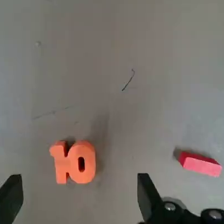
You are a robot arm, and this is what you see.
Prompt: Say whether the small red flat block at [200, 164] is left of the gripper.
Response: Nope.

Prompt: Forward gap along the gripper's axis between gripper tips and the small red flat block at [200, 164]?
Response: 1.1 in.

